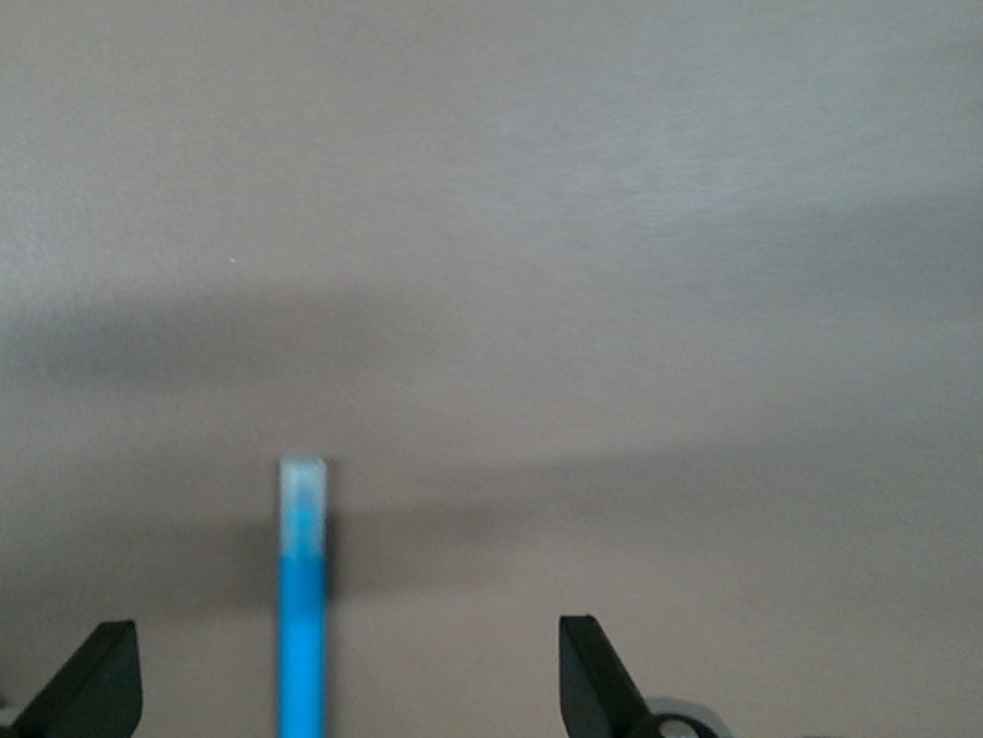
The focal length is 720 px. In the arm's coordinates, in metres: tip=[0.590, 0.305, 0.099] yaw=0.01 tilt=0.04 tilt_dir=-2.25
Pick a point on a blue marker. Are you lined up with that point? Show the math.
Blue marker: pixel (299, 631)
Going straight down, the gripper lands at: (371, 498)
Offset right in the picture ≈ -0.026 m
Offset up in the picture ≈ -0.046 m
Picture right, in the arm's axes = (cos(yaw), sin(yaw)) = (cos(0.01), sin(0.01)) = (1.000, 0.010)
Picture up, in the arm's axes = (-sin(yaw), cos(yaw)) = (-0.010, 1.000)
Move = offset right · picture right + offset up · picture up = -0.026 · (1.000, 0.010) + (-0.046) · (-0.010, 1.000) = (-0.026, -0.046) m
Target = tip + move = (0.590, 0.305) + (-0.026, -0.046) = (0.564, 0.259) m
Distance to move = √((-0.026)² + (-0.046)²) = 0.053 m
Lined up (within 0.02 m)? 0.053 ≥ 0.02, so no
